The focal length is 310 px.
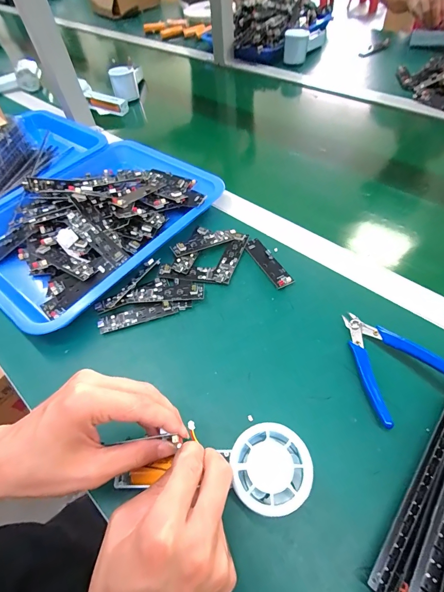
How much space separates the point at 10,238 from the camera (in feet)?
1.475

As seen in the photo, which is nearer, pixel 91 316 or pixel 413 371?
pixel 413 371

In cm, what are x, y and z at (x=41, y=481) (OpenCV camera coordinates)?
(-11.6, 11.9, 19.9)

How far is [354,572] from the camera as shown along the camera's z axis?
22.8cm

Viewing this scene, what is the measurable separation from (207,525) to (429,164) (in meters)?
1.372

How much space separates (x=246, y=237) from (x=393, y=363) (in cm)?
23.5

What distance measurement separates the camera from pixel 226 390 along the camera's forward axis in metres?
0.313

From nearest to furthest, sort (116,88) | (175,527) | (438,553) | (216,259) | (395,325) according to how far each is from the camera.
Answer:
1. (175,527)
2. (438,553)
3. (395,325)
4. (216,259)
5. (116,88)

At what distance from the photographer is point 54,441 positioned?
0.650ft

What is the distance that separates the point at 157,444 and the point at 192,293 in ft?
0.581

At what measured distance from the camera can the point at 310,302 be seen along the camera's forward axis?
36.9cm

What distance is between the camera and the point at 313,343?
0.335 metres

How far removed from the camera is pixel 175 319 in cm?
36.6

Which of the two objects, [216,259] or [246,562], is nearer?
[246,562]

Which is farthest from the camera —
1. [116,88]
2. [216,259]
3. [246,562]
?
[116,88]

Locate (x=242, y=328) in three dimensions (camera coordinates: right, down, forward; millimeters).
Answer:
(24, 37, 355)

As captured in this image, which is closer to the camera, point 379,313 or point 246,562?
point 246,562

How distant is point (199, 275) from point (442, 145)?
1.162 metres

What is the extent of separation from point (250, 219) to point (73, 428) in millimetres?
368

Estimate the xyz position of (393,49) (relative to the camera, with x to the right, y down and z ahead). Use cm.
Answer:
(48.1, -69.2, 87.0)

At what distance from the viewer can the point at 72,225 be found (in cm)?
38.6

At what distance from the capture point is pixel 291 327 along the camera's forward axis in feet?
1.152
